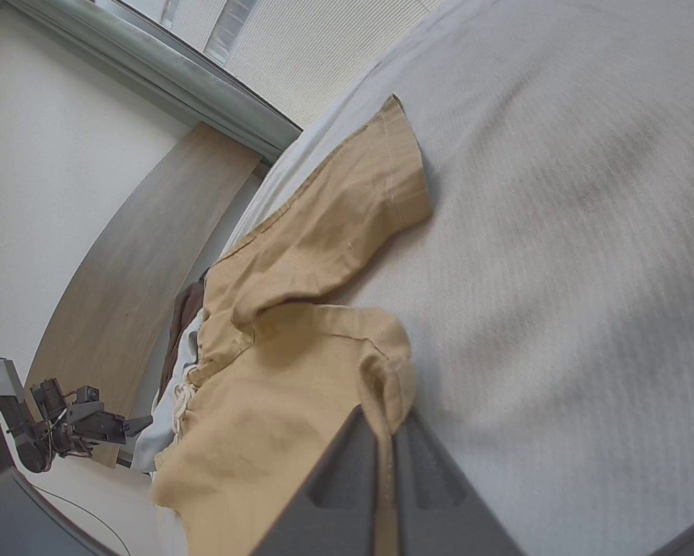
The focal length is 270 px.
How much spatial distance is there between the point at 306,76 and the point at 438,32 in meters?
0.94

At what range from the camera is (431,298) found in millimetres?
101

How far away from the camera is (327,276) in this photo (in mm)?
152

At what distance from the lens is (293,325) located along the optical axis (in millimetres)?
164

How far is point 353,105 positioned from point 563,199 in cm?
53.5

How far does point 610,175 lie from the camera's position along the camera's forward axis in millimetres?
55

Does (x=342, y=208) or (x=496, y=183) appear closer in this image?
(x=496, y=183)

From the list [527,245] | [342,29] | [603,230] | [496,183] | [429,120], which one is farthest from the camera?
[342,29]

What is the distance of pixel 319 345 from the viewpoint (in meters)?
0.14

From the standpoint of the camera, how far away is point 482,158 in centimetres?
10.9

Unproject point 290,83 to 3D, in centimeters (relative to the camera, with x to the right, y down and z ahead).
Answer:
(-29.1, -90.0, 109.1)

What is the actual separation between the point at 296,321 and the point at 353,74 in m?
1.20

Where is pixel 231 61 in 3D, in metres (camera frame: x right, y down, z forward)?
(-0.612, -1.055, 1.078)

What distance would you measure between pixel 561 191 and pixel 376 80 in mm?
541

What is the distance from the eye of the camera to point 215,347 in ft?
0.98

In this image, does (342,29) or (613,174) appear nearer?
(613,174)

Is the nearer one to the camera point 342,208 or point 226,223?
point 342,208

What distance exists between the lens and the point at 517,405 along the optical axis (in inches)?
2.28

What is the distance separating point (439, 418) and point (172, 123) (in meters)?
1.72

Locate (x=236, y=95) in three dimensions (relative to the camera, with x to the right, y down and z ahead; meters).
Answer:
(-0.544, -0.843, 1.089)

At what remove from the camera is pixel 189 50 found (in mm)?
1004

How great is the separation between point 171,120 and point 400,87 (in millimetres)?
1494

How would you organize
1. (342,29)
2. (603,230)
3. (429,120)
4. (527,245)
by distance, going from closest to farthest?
(603,230) < (527,245) < (429,120) < (342,29)
